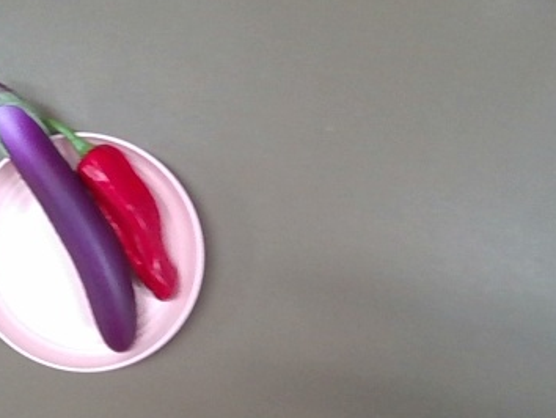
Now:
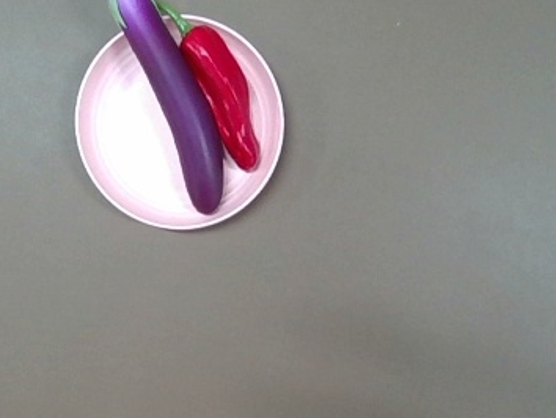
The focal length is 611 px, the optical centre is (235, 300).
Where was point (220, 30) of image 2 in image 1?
[123, 148]
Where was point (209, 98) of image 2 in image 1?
[114, 225]
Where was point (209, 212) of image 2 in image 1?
[125, 350]
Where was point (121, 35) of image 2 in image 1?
[8, 161]
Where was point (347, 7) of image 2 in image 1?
[270, 110]
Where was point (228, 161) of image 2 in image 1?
[142, 291]
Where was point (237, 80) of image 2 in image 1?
[146, 203]
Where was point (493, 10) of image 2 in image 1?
[434, 108]
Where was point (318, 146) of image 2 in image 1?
[245, 266]
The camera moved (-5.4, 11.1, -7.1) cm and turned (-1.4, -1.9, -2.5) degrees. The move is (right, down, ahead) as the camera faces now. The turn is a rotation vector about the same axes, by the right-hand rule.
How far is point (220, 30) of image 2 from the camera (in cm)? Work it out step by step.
Match in image 1: (123, 148)
Lens distortion: small
With the camera's turn undone = (123, 148) rotated by (1.4, 1.9, 2.5) degrees = (150, 129)
Parallax in y = 129 - 30 = 99 px
Pixels from centre = 129 - 300 = -171 px
Depth = (focal length * move down - pixels from centre * move ahead) / parallax = (611 * 11.1 - (-171) * (-7.1)) / 99 = (6782.1 - 1214.1) / 99 = 5568 / 99 = 56.2 cm
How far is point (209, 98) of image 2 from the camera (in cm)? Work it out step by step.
Match in image 1: (114, 225)
Lens distortion: small
With the camera's turn undone = (114, 225) rotated by (1.4, 1.9, 2.5) degrees = (138, 206)
Parallax in y = 206 - 98 = 108 px
Pixels from centre = 206 - 300 = -94 px
Depth = (focal length * move down - pixels from centre * move ahead) / parallax = (611 * 11.1 - (-94) * (-7.1)) / 108 = (6782.1 - 667.4) / 108 = 6114.7 / 108 = 56.6 cm
